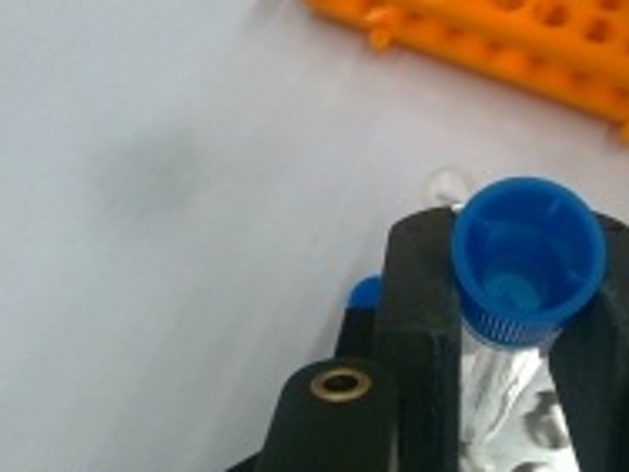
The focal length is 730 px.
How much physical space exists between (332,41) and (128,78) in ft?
0.343

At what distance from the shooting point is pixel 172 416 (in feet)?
1.002

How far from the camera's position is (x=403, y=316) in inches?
3.12

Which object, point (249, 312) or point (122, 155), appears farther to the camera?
point (122, 155)

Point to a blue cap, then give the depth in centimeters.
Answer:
(526, 242), 9.3 centimeters

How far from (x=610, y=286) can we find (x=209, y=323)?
0.838 ft

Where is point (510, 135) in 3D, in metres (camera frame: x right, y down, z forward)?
(0.098, -0.050, 0.350)

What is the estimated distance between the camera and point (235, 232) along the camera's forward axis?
1.115 feet

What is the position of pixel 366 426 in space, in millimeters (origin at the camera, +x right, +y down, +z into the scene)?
(5, 17, 67)

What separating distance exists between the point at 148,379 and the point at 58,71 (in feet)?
0.564

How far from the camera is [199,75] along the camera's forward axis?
38.3cm

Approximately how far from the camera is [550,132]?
1.144ft

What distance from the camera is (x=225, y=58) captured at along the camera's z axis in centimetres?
38.6

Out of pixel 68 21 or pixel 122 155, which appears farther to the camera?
pixel 68 21

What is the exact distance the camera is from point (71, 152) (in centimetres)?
36.8

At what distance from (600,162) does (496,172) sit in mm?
52

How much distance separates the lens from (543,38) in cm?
31.6

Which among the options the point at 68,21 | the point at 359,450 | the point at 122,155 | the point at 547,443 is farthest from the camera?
the point at 68,21
